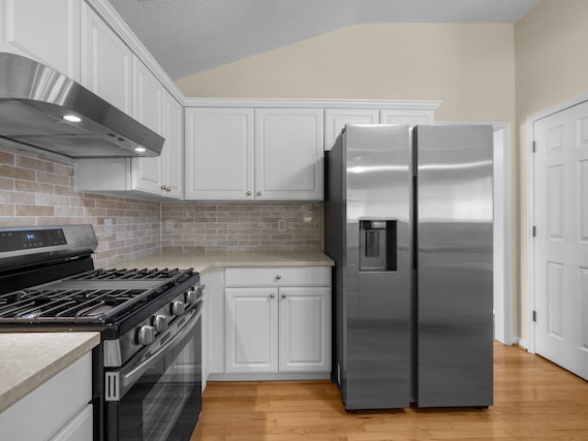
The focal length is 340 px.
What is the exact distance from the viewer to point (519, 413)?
218cm

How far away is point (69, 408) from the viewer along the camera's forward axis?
85 centimetres

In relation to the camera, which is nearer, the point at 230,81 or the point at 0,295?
the point at 0,295

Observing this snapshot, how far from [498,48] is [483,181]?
199cm

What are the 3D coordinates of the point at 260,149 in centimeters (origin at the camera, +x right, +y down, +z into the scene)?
(-28, -59, 284)

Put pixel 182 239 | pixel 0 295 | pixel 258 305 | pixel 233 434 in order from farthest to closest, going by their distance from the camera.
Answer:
pixel 182 239, pixel 258 305, pixel 233 434, pixel 0 295

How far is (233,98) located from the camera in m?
2.85

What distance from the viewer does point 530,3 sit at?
3.07 metres

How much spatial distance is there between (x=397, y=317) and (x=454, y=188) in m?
0.88

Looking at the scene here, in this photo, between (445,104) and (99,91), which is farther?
(445,104)

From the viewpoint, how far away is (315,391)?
95.3 inches

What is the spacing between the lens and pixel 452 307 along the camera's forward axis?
7.13 feet

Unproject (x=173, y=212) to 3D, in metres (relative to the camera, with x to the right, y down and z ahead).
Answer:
(-1.11, -0.08, 3.14)

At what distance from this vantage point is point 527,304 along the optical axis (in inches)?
126

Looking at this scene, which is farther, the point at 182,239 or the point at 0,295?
the point at 182,239

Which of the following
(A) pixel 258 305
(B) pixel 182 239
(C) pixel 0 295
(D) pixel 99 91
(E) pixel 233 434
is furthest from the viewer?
(B) pixel 182 239

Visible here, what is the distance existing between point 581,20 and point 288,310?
3117 millimetres

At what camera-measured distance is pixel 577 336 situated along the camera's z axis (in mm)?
2674

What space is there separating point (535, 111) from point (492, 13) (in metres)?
0.98

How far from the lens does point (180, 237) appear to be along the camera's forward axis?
10.3 ft

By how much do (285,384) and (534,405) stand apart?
1656 millimetres

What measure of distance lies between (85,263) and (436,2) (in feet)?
11.1

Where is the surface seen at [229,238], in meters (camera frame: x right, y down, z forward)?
(-0.59, 0.16, 3.16)
